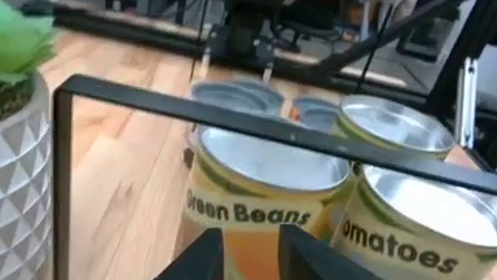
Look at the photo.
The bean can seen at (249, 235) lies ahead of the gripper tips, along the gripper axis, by 0.057 m.
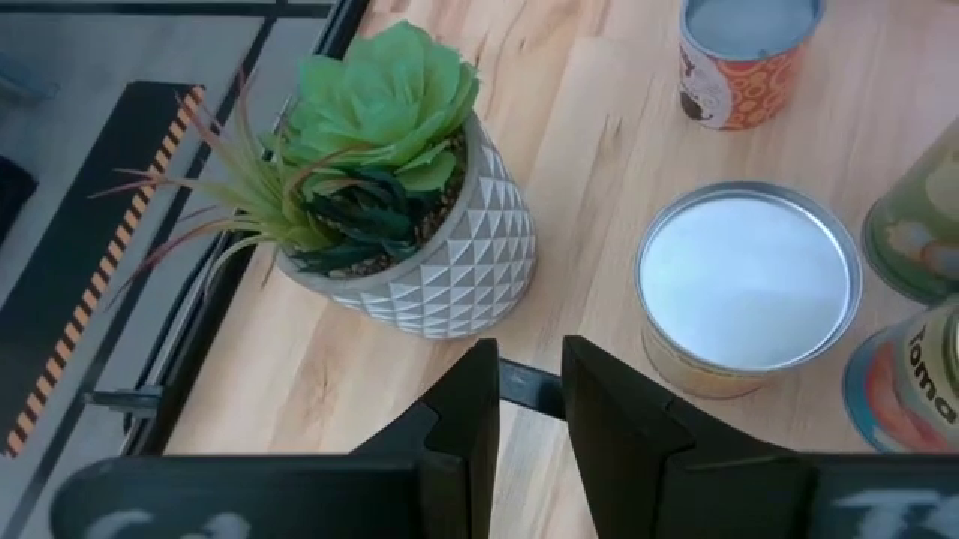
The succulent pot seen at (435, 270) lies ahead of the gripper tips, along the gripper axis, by 0.128 m.
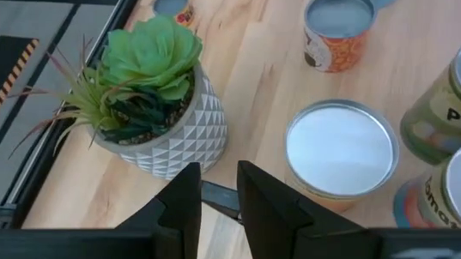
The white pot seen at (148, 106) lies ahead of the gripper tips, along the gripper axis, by 0.125 m.
